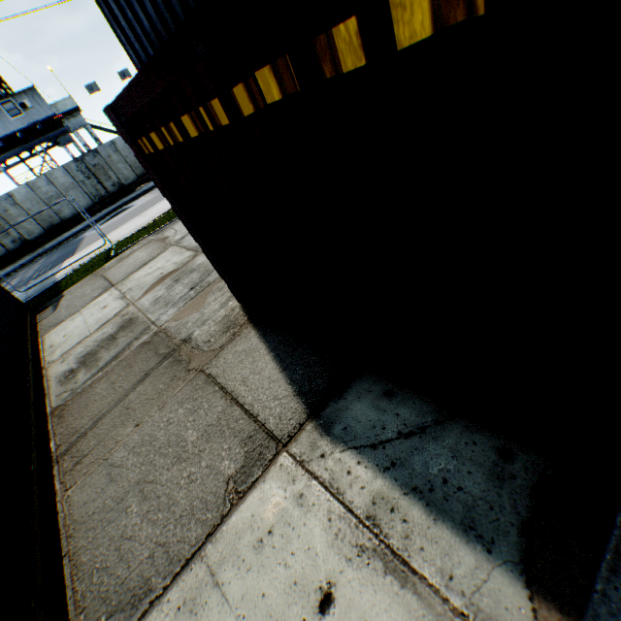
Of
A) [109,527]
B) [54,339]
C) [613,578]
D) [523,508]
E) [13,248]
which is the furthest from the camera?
[13,248]

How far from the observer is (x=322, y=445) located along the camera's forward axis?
2838 mm

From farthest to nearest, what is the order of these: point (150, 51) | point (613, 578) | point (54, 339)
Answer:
point (54, 339) → point (150, 51) → point (613, 578)

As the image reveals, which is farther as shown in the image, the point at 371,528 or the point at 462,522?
the point at 371,528

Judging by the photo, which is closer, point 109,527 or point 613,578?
point 613,578

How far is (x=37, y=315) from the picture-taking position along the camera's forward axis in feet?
30.9

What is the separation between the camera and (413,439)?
2.57 meters

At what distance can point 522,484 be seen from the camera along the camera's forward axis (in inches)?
82.2

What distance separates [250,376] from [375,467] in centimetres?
190

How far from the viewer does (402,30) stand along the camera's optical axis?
44.4 inches

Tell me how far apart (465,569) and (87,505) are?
373 centimetres

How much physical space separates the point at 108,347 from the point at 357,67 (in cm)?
646

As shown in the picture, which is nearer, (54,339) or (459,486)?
(459,486)

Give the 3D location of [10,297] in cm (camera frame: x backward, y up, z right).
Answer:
(-890, 38, -861)

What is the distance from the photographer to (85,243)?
16688mm

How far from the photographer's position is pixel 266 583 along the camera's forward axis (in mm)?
2236

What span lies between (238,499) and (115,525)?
4.51ft

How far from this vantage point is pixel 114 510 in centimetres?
320

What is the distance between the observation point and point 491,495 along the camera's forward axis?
2.11 metres

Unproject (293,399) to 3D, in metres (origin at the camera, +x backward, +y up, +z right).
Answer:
(-3.36, -0.96, -0.18)

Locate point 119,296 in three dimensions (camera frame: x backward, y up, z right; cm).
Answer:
(-787, 36, -483)

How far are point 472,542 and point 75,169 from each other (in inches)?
1117

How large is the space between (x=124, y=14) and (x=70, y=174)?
22819 mm
